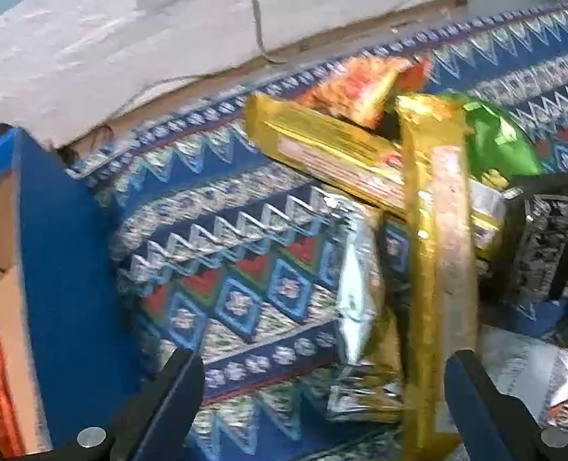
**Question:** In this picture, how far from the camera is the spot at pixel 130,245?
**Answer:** 0.294 m from the camera.

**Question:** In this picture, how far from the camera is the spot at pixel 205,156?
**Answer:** 0.321 m from the camera.

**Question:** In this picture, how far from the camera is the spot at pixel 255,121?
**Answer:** 0.295 m from the camera.

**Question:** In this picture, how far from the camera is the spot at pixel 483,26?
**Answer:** 0.333 m from the camera.

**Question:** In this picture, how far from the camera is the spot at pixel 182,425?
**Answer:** 0.091 m from the camera.

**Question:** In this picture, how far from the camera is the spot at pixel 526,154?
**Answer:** 0.227 m from the camera.

